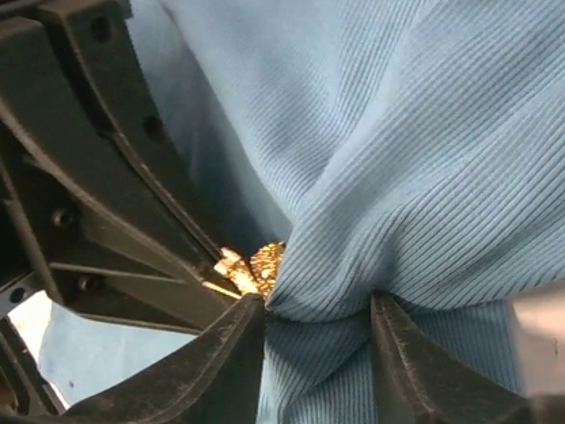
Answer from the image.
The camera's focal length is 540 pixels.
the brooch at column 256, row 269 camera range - 16.9 cm.
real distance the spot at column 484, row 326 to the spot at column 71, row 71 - 13.6 cm.
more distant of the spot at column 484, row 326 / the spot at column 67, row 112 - The spot at column 67, row 112.
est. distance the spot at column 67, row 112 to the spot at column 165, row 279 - 5.9 cm.
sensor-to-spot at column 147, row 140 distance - 17.2 cm.
